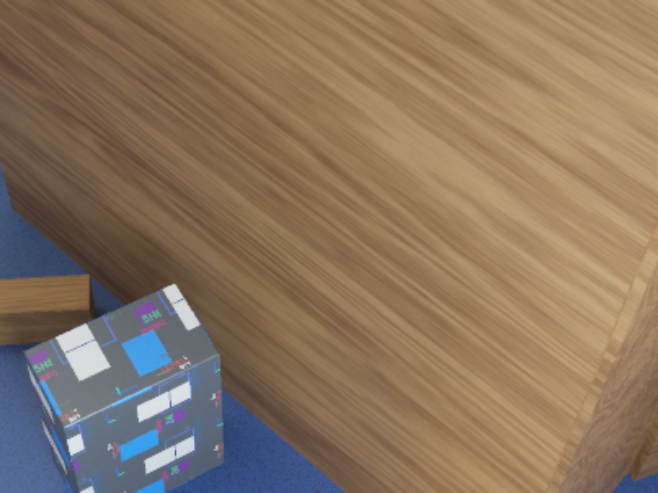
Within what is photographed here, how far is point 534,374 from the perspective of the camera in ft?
2.277

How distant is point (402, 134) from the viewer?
642mm

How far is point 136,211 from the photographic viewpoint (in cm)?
92.8

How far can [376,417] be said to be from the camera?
33.91 inches

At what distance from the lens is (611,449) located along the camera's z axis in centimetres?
83.8

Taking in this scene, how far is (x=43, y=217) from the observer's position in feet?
3.510

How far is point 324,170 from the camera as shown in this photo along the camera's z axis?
715 mm

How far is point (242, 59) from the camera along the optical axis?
702 mm

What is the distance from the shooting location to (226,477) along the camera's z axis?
3.219 feet
